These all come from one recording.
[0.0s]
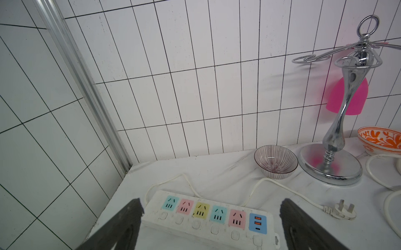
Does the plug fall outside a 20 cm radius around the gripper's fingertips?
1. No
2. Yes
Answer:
2. Yes
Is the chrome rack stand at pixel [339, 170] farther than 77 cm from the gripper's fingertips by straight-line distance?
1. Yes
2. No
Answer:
2. No
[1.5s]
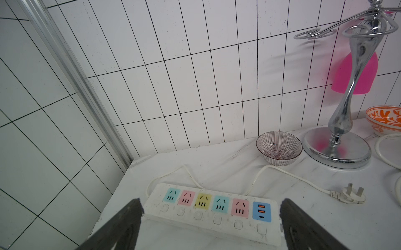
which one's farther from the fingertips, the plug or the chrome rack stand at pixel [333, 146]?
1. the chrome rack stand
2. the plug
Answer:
1. the chrome rack stand
